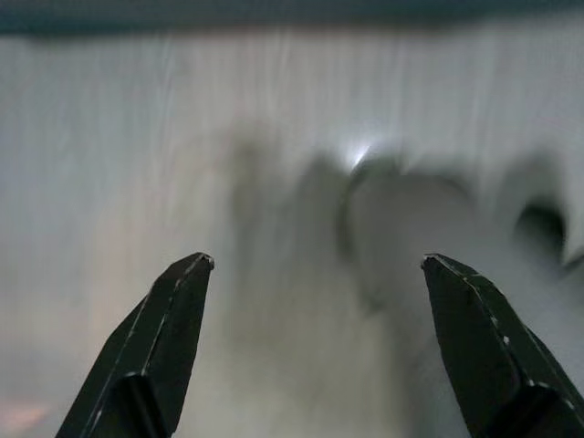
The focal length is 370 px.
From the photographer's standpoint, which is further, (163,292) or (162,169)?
(162,169)

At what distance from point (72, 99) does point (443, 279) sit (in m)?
0.67

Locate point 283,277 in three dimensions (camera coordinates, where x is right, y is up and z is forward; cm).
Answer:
(-1.8, -10.2, 63.7)

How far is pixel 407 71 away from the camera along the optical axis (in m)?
0.55

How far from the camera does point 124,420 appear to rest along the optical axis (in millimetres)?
66

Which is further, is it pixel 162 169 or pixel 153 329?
pixel 162 169

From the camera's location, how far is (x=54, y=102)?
0.60 m

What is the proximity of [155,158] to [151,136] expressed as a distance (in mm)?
35

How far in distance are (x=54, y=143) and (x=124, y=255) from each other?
0.21 metres

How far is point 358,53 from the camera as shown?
0.55 m

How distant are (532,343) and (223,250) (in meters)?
0.56

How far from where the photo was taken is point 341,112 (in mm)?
567

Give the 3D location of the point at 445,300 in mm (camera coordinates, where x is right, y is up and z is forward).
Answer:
(40, -22, 98)

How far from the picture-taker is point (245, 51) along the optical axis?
0.56 meters

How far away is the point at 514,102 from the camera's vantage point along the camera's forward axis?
1.770ft

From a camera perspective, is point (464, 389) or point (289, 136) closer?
point (464, 389)

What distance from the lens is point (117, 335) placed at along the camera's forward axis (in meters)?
0.07

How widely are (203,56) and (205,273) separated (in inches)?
21.89

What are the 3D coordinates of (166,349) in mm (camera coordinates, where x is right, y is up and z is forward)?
(-26, -27, 75)

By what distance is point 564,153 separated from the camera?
0.54m
